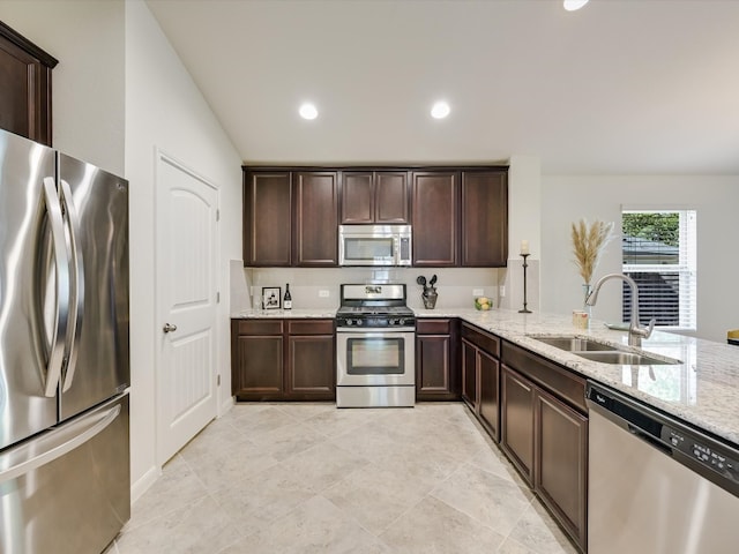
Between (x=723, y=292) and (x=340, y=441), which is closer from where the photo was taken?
(x=340, y=441)

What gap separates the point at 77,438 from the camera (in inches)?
51.8

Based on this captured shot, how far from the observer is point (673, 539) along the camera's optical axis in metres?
1.02

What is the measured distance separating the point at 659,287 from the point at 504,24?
3.84m

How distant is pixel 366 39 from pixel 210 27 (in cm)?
110

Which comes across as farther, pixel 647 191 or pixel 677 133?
pixel 647 191

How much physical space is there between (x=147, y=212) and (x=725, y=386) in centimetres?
295

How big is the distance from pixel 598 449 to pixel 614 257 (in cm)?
360

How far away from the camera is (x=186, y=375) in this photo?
2488 mm

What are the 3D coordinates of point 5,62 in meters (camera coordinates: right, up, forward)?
(-1.83, 1.08, 1.62)

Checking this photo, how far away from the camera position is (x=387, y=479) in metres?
2.11

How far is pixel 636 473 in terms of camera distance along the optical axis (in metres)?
1.16

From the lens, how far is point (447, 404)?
335 centimetres

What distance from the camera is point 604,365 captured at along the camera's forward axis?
1.49 meters

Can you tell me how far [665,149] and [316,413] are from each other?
4640mm

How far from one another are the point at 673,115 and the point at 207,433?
5085 mm

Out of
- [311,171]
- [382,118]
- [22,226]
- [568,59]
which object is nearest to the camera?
[22,226]

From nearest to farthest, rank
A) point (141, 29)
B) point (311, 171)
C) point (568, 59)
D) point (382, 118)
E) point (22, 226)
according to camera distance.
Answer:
point (22, 226) → point (141, 29) → point (568, 59) → point (382, 118) → point (311, 171)

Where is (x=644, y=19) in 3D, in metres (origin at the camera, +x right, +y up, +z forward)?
(1.87, 1.75, 2.20)

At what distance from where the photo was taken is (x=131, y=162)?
1.89 m

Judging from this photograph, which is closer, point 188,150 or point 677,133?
point 188,150

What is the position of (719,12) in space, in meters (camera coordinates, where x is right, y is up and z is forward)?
(2.33, 1.76, 2.15)

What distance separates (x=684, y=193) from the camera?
4.09 m
